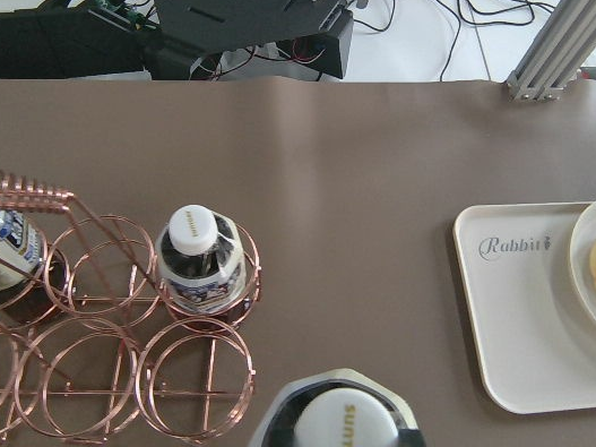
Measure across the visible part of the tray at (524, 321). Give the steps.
Real size ≈ 21.9 cm
Edge pixels: (542, 204), (582, 407)
Size in pixels = sqrt((582 - 542)^2 + (407 - 204)^2) = 207 px
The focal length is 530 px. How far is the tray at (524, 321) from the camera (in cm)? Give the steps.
Distance = focal length * real size / size in pixels = 530 * 21.9 / 207 = 56.1 cm
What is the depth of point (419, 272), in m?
0.57
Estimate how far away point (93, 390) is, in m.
0.48
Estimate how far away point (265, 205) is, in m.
0.59
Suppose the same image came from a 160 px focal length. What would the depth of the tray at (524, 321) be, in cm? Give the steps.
Distance = focal length * real size / size in pixels = 160 * 21.9 / 207 = 16.9 cm
